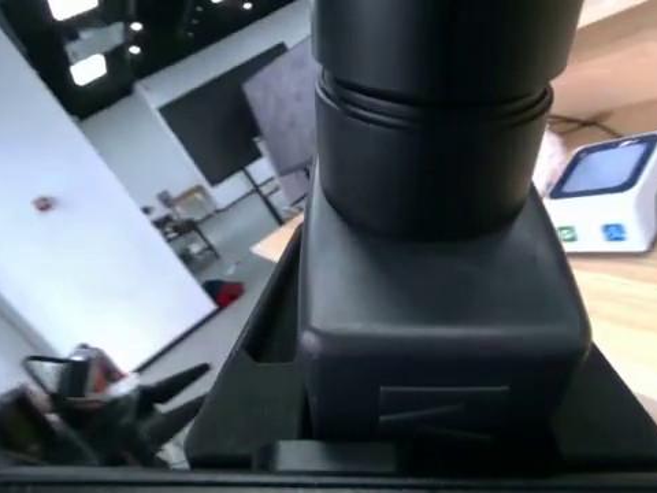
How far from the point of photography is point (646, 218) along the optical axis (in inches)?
14.26

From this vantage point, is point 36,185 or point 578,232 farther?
point 36,185

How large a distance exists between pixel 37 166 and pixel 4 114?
14.53 inches

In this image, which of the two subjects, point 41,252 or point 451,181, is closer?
point 451,181

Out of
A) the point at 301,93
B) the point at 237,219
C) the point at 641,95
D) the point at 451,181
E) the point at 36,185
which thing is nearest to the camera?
the point at 451,181

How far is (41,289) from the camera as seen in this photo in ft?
10.935

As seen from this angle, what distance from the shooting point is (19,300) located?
10.786 feet

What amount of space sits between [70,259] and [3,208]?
51.3cm

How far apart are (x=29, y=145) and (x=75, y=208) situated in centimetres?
49.5

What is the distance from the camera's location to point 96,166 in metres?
3.392

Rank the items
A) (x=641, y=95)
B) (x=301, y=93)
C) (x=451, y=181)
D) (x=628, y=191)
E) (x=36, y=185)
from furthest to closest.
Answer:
(x=36, y=185)
(x=301, y=93)
(x=641, y=95)
(x=628, y=191)
(x=451, y=181)

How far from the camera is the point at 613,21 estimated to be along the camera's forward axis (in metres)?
0.607

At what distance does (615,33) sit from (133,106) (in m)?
5.333

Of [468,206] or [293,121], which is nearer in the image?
[468,206]

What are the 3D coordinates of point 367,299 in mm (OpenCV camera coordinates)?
(5, 7, 60)

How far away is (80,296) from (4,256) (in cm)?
52.4

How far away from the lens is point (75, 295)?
134.73 inches

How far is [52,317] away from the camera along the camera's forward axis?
11.075ft

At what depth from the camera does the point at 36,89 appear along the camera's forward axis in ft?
10.508

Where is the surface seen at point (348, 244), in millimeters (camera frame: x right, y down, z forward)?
(3, 0, 67)

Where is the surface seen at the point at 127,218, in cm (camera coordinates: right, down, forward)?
(-149.9, -21.1, 352.7)

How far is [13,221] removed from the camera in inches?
127.20

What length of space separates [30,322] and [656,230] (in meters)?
3.825
